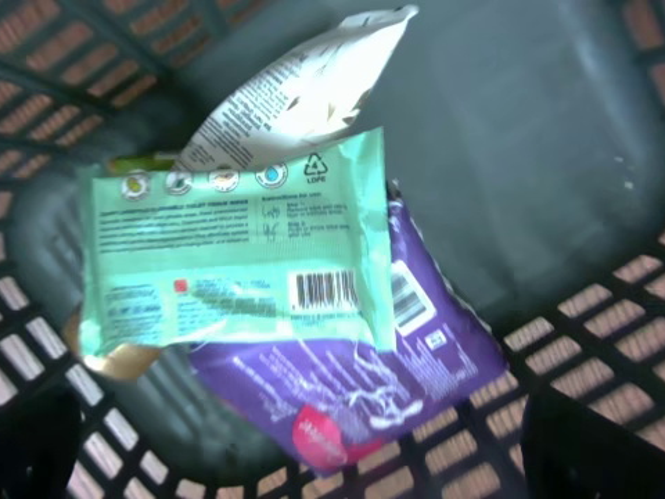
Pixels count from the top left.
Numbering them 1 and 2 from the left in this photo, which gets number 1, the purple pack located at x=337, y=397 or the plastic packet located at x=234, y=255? the plastic packet
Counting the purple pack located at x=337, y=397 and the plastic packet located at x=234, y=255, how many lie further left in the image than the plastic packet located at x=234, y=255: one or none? none
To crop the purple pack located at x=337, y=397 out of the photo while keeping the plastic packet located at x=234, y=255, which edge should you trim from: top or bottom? bottom
